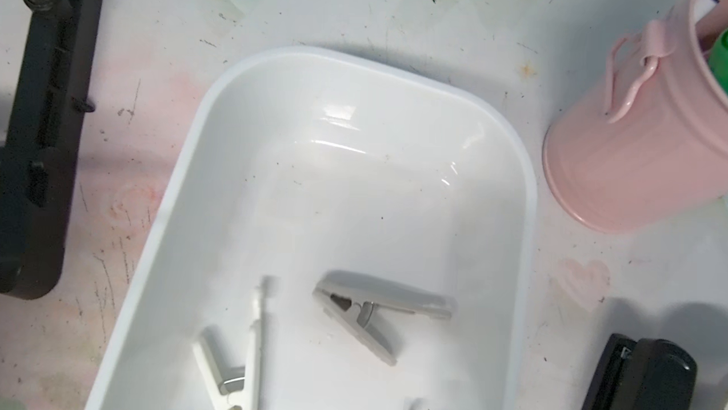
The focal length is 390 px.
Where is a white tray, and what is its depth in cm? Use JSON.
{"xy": [347, 164], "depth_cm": 24.1}
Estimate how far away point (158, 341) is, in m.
0.17
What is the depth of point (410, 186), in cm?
24.2
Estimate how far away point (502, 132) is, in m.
0.19
